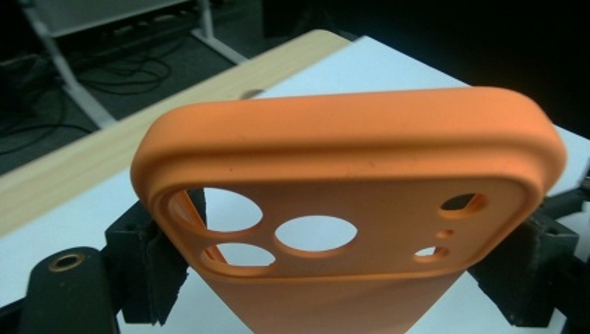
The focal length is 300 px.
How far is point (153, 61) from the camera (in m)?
1.622
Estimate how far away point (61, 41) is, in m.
1.545
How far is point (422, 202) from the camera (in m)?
0.053
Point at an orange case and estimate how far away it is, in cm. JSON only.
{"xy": [348, 167], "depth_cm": 4.7}
